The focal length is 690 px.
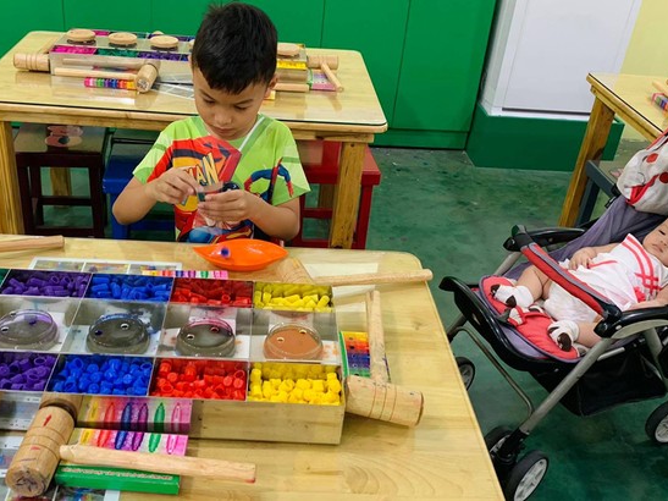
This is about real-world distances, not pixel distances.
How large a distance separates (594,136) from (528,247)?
154 cm

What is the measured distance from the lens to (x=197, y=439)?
1039 millimetres

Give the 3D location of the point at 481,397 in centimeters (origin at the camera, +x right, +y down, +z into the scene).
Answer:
(51, 50, 238)

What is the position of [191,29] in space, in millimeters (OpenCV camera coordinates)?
(-803, -1238, 3833)

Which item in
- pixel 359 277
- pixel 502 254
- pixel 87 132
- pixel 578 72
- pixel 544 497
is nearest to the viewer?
pixel 359 277

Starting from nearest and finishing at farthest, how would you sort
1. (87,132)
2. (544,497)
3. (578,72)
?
(544,497) < (87,132) < (578,72)

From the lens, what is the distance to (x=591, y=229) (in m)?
2.25

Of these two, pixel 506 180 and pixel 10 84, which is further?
pixel 506 180

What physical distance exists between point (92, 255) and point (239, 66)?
50 centimetres

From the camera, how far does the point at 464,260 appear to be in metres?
3.16

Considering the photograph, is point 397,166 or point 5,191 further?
point 397,166

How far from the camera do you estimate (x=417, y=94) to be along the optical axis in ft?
13.6

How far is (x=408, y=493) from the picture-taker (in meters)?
0.99

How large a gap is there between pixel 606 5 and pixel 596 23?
0.34ft

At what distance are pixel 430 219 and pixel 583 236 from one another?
129cm

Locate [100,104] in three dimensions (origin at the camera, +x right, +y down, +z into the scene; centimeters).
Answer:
(-75, -47, 218)

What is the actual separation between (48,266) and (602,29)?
351cm

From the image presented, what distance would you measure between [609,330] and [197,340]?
42.5 inches

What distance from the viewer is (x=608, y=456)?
7.25 feet

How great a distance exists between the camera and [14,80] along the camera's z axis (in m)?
2.31

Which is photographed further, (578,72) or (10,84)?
(578,72)

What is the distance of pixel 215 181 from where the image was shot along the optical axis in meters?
1.67

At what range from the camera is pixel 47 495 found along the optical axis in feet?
3.00
